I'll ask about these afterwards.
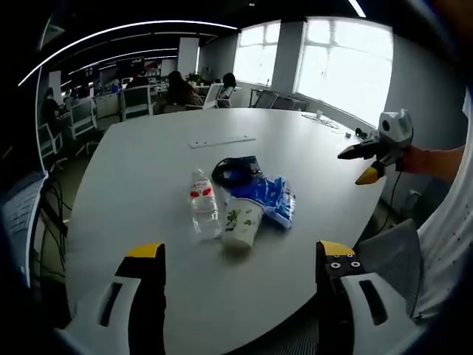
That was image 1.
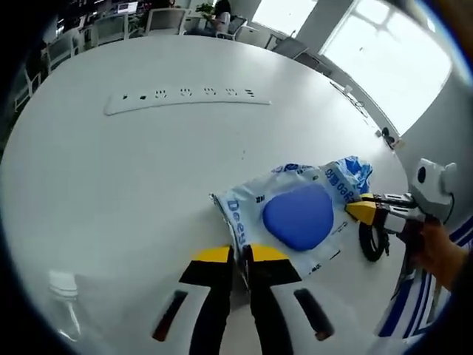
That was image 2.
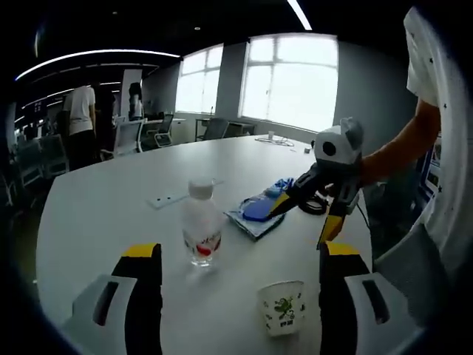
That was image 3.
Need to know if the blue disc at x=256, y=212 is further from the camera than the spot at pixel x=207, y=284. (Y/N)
Y.
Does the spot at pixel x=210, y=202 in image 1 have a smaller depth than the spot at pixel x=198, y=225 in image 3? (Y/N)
N.
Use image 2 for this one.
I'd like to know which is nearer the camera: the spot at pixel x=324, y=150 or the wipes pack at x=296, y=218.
The wipes pack at x=296, y=218.
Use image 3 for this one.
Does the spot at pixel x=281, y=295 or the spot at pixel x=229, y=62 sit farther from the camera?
The spot at pixel x=229, y=62.
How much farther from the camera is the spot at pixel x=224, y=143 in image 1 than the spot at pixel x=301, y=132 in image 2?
357 mm.
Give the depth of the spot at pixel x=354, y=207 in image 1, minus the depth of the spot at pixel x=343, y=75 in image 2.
-1124 mm.
